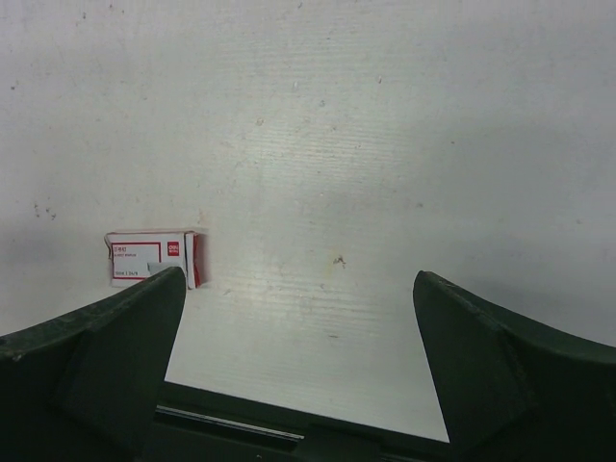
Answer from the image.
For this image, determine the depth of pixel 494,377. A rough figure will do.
Depth: 9 cm.
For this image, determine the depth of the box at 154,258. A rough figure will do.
Depth: 26 cm.
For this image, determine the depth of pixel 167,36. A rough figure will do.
Depth: 26 cm.
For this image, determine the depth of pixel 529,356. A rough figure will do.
Depth: 7 cm.
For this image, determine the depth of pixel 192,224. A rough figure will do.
Depth: 27 cm.
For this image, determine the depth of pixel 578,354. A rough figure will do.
Depth: 7 cm.
